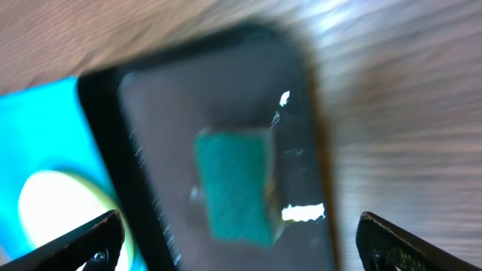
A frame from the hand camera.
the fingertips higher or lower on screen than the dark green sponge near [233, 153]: lower
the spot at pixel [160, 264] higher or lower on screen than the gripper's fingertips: lower
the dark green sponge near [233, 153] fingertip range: 0.083 meters
